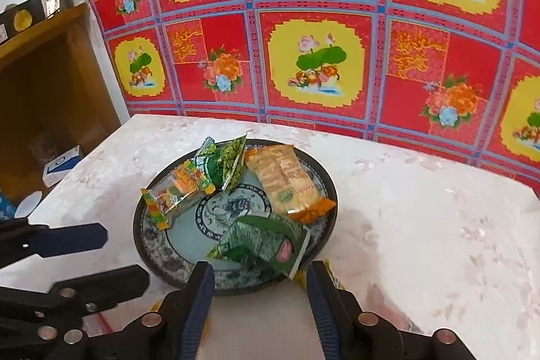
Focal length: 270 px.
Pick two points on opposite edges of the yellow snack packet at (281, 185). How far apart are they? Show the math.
Physical size ≈ 3.9 cm
Edges: (267, 196), (303, 169)
Size in the image = √((303 − 267)² + (196 − 169)²) = 45 px
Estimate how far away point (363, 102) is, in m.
0.290
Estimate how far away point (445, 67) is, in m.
0.214
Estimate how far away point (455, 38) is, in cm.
18.6
